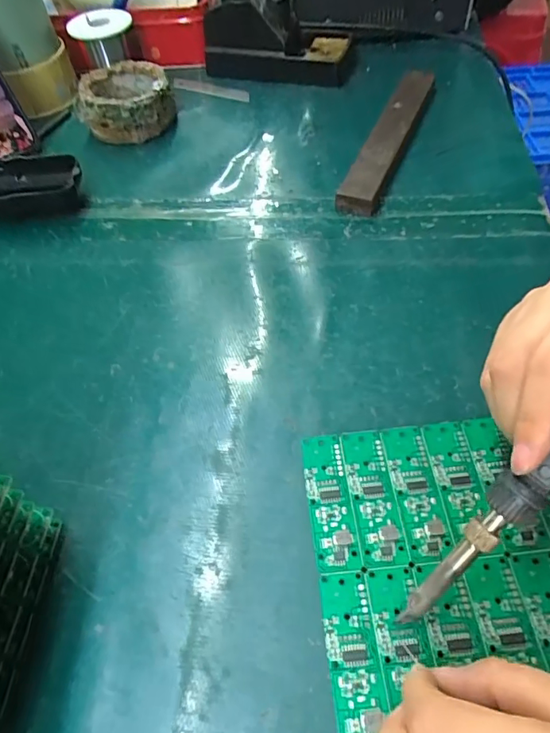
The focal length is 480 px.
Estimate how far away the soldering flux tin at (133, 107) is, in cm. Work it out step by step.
Edges: (76, 103), (176, 103)
Actual size: about 9.7 cm
Size in the image = 176 - 76 = 100 px
Depth = focal length * actual size / size in the image = 480 * 9.7 / 100 = 46.6 cm
